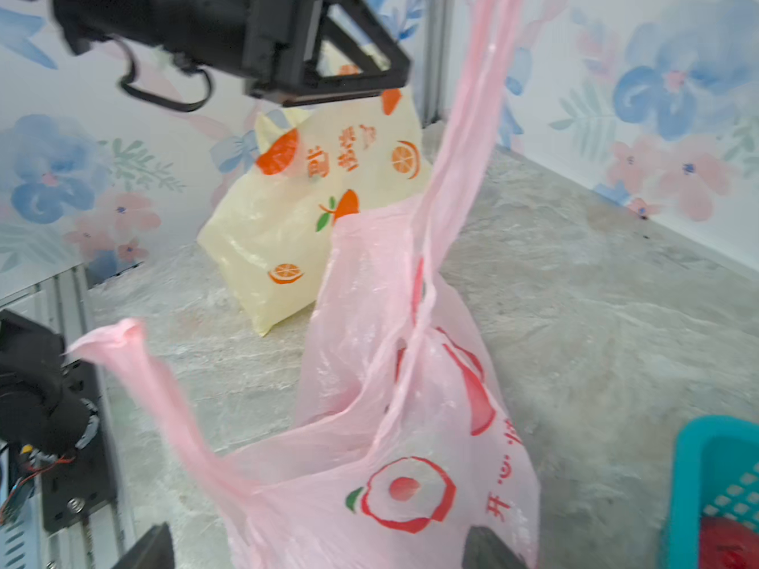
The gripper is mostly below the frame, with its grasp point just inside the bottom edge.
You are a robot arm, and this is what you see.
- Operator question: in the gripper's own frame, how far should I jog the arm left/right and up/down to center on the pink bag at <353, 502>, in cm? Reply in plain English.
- You'd move 1.3 centimeters right and 9.8 centimeters down.
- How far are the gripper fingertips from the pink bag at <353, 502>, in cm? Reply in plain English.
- Around 13.9 centimeters, I'd say.
